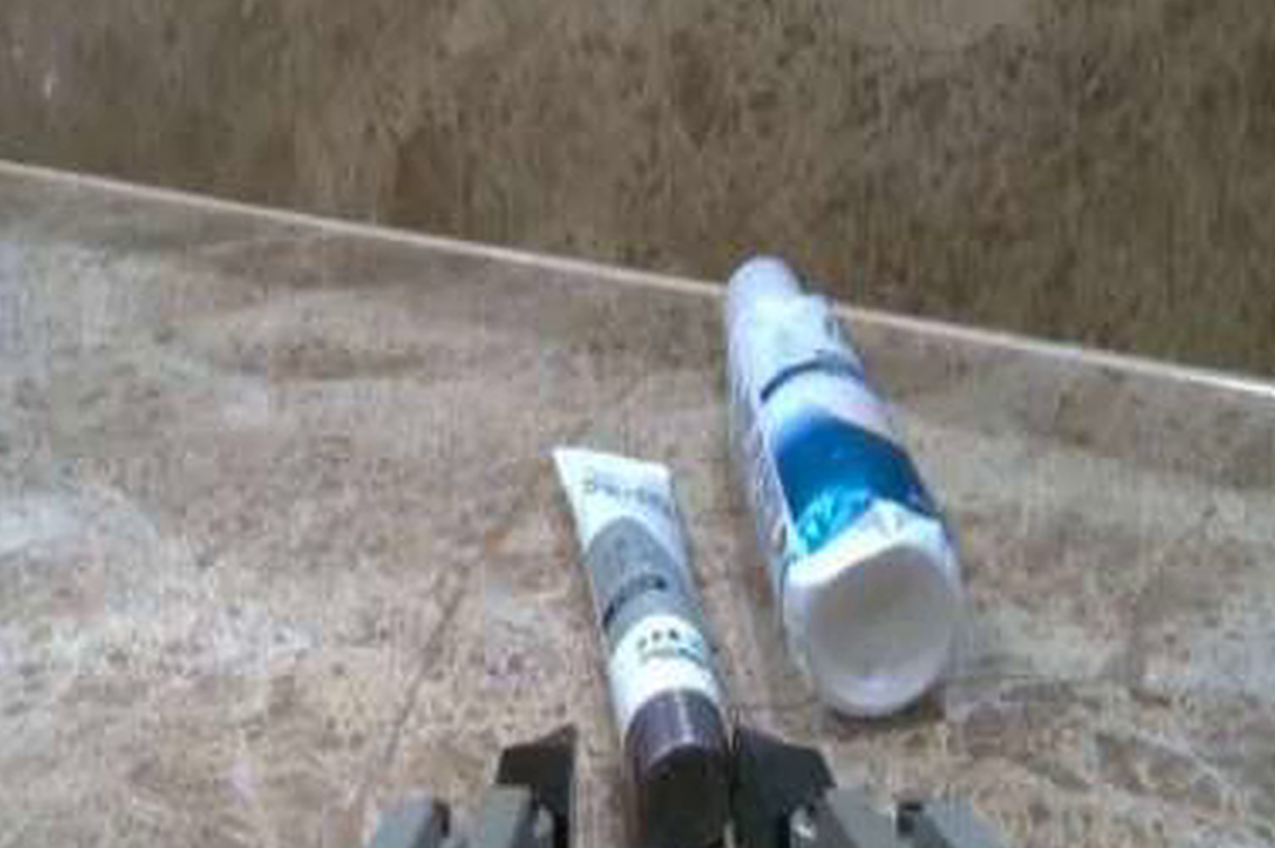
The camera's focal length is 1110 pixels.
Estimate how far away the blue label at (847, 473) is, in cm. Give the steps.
Physical size ≈ 2.7 cm
Edge pixels: (784, 490), (905, 458)
Size in the image = sqrt((905 - 784)^2 + (490 - 458)^2) = 125 px
Distance = focal length * physical size / size in the image = 1110 * 2.7 / 125 = 24.0 cm
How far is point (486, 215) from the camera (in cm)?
44.3
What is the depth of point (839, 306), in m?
0.381
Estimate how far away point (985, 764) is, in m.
0.231
